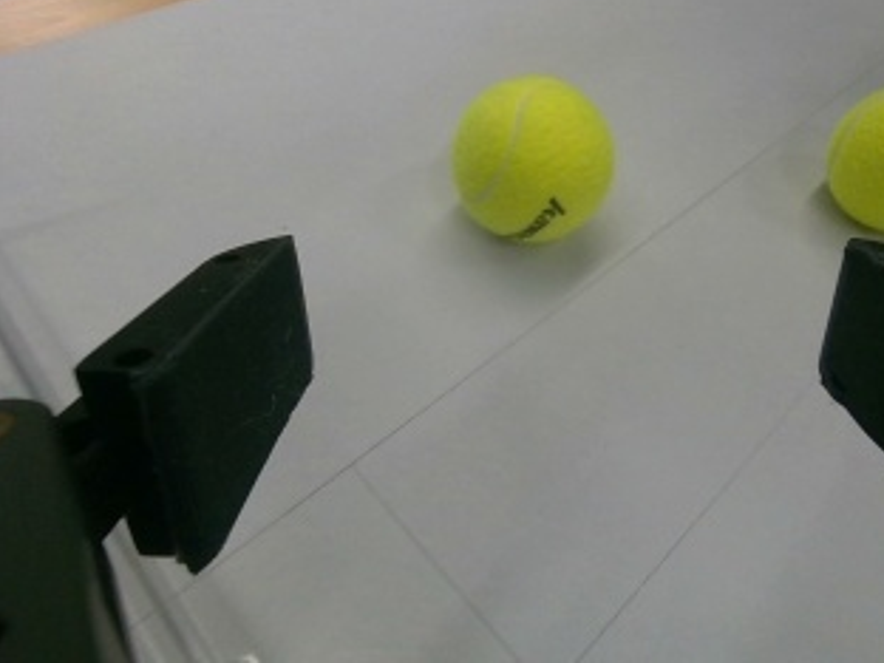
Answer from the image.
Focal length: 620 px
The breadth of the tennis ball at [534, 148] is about 6.2 cm.
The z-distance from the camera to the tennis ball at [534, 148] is 22.3 cm.
